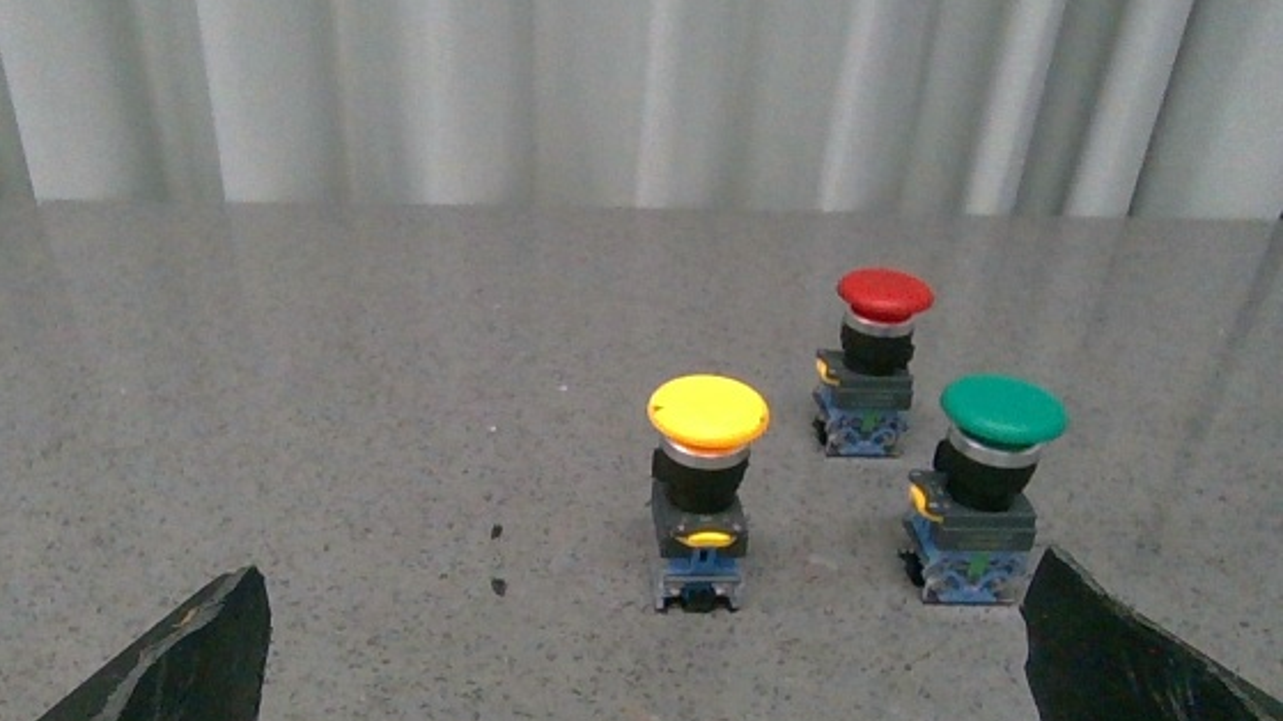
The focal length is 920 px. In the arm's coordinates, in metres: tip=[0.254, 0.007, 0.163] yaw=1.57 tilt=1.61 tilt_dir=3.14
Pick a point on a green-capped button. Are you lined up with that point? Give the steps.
Green-capped button: at (1004, 412)
Going straight down, the gripper lands: below the picture
Offset right in the picture ≈ 0.141 m
Offset up in the picture ≈ 0.178 m
Picture right, in the arm's axes = (cos(yaw), sin(yaw)) = (cos(1.57), sin(1.57)) = (0.001, 1.000)
Picture up, in the arm's axes = (-sin(yaw), cos(yaw)) = (-1.000, 0.001)
Move = offset right * picture right + offset up * picture up = 0.141 * (0.001, 1.000) + 0.178 * (-1.000, 0.001) = (-0.178, 0.141) m
New position = tip + move = (0.254, 0.007) + (-0.178, 0.141) = (0.076, 0.148) m
Length of the move = sqrt((-0.178)^2 + 0.141^2) = 0.227 m
Lined up (within 0.02 m)? 0.227 >= 0.02, so no
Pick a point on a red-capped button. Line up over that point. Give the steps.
Red-capped button: at (877, 292)
Going straight down, the gripper lands: below the picture
Offset right in the picture ≈ 0.131 m
Offset up in the picture ≈ 0.273 m
Picture right, in the arm's axes = (cos(yaw), sin(yaw)) = (cos(1.57), sin(1.57)) = (0.001, 1.000)
Picture up, in the arm's axes = (-sin(yaw), cos(yaw)) = (-1.000, 0.001)
Move = offset right * picture right + offset up * picture up = 0.131 * (0.001, 1.000) + 0.273 * (-1.000, 0.001) = (-0.273, 0.131) m
New position = tip + move = (0.254, 0.007) + (-0.273, 0.131) = (-0.019, 0.138) m
Length of the move = sqrt((-0.273)^2 + 0.131^2) = 0.303 m
Lined up already (within 0.02 m)? 0.303 >= 0.02, so no
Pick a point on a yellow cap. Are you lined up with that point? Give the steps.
Yellow cap: at (698, 412)
Going straight down, the gripper lands: below the picture
Offset right in the picture ≈ 0.042 m
Offset up in the picture ≈ 0.175 m
Picture right, in the arm's axes = (cos(yaw), sin(yaw)) = (cos(1.57), sin(1.57)) = (0.001, 1.000)
Picture up, in the arm's axes = (-sin(yaw), cos(yaw)) = (-1.000, 0.001)
Move = offset right * picture right + offset up * picture up = 0.042 * (0.001, 1.000) + 0.175 * (-1.000, 0.001) = (-0.175, 0.042) m
New position = tip + move = (0.254, 0.007) + (-0.175, 0.042) = (0.079, 0.049) m
Length of the move = sqrt((-0.175)^2 + 0.042^2) = 0.180 m
Lined up (within 0.02 m)? 0.180 >= 0.02, so no
